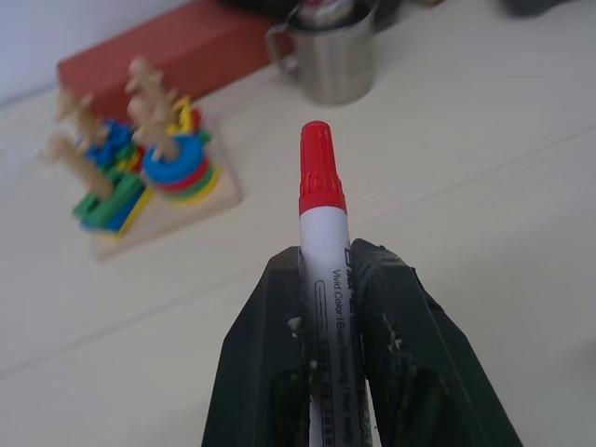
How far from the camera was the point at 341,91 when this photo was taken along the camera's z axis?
1.170 feet

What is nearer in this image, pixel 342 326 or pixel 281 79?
pixel 342 326

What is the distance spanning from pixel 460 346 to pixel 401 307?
0.037 ft

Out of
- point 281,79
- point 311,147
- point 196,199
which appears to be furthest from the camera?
point 281,79

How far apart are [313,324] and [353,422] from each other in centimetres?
2.2

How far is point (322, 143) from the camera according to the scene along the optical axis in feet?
0.37

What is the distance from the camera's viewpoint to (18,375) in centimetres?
26.5

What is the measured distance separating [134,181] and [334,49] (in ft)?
0.68

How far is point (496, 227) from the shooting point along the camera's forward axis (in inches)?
9.66

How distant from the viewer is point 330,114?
1.175 ft

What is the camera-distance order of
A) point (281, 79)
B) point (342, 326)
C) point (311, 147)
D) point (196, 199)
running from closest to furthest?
point (342, 326) < point (311, 147) < point (196, 199) < point (281, 79)

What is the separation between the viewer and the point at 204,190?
0.31 metres

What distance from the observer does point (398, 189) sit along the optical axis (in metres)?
0.28

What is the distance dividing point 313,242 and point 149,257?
0.802ft

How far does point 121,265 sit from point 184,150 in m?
0.11

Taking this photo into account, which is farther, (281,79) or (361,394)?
(281,79)

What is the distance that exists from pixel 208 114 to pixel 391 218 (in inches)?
9.52

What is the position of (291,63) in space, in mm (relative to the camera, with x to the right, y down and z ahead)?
(-7, -178, 407)

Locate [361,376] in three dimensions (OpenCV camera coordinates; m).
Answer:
(0.014, 0.033, 0.080)

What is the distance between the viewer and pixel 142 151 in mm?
344

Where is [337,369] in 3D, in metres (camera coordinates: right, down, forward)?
(0.009, 0.031, 0.079)

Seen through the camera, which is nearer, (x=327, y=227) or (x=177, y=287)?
(x=327, y=227)

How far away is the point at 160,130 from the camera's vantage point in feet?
0.92
